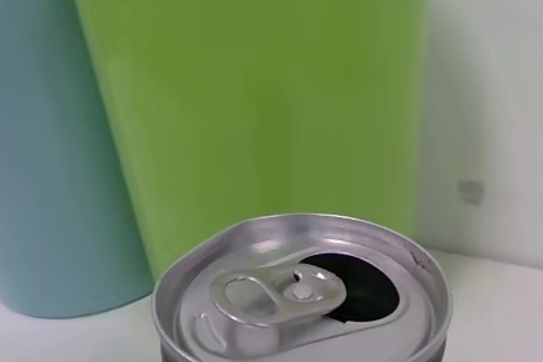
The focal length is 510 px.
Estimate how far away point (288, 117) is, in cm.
19.2
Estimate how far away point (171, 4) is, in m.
0.170
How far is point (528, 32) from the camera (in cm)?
28.3
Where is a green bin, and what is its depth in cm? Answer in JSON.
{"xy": [219, 65], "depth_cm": 17.9}
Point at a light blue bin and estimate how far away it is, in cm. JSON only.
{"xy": [66, 224], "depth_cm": 30.3}
